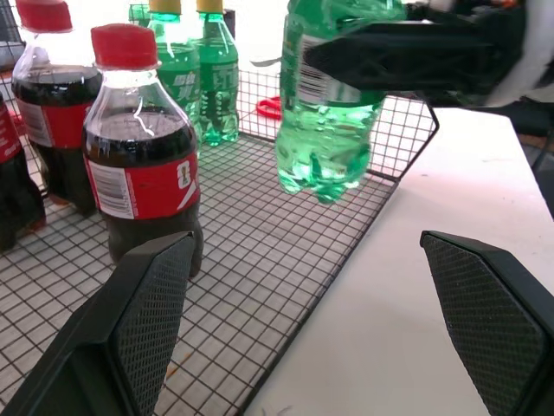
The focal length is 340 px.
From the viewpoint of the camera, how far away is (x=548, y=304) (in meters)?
0.063

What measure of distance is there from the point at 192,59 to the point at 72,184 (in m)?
0.154

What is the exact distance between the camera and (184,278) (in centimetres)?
9.4

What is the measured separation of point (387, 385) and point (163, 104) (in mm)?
199

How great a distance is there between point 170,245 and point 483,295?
0.073 m

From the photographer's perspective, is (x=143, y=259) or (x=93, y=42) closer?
(x=143, y=259)

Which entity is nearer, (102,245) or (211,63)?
(102,245)

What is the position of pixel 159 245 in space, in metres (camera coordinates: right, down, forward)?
(-0.029, 0.009, 0.085)

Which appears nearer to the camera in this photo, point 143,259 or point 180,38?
point 143,259

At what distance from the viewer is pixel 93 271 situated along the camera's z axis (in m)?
0.243

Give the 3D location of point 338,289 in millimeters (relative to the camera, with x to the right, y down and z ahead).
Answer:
(46, 57, 248)

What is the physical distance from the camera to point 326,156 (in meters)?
0.195

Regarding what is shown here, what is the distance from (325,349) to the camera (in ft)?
0.677

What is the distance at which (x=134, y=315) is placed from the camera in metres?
0.064

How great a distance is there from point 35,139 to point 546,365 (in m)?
0.302

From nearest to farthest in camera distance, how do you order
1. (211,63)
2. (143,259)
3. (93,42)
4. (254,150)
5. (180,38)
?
1. (143,259)
2. (93,42)
3. (180,38)
4. (211,63)
5. (254,150)

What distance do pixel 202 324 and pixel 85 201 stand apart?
0.510ft

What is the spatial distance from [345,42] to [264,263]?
0.170 m

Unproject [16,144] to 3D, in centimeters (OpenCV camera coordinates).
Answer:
(-17.5, -4.4, 22.8)

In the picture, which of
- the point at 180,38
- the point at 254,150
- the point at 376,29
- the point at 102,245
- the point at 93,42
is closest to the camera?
the point at 376,29

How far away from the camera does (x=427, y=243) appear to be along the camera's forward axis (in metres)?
0.102

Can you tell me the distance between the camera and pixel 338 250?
11.13 inches

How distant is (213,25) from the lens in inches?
14.13
